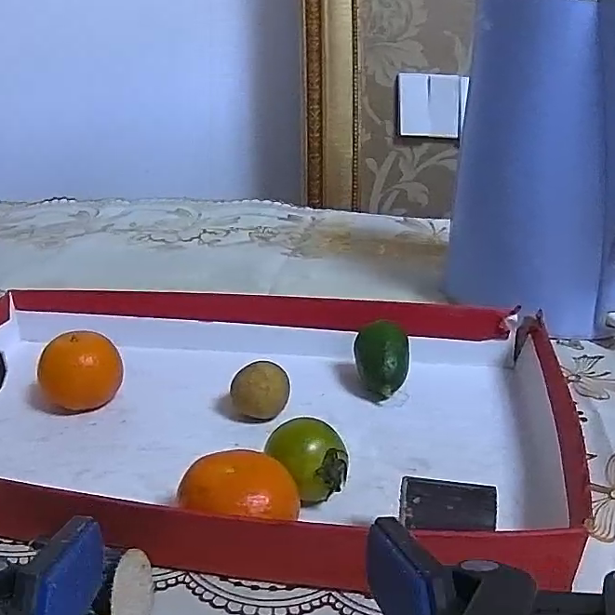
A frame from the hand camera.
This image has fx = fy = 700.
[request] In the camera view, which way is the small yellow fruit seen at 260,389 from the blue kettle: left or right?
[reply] left
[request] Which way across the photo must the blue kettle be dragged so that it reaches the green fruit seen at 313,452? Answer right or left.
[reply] left
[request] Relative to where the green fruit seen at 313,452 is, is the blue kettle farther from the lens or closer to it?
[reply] farther
